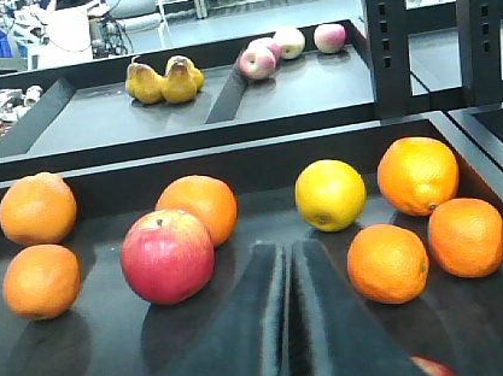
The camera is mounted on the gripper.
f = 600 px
Query: Suppose the brighter red apple leans over sideways onto the lemon. Which side of the brighter red apple should be propped, right or left, camera's view?
a: right b: left
Result: a: right
Query: When handing tools across in bottom-to-top image order, which of the brighter red apple or the lemon passes over last?
a: the lemon b: the brighter red apple
Result: a: the lemon
Query: When the brighter red apple is pulled away from the lemon, which side of the brighter red apple goes first, right or left?
a: right b: left
Result: b: left
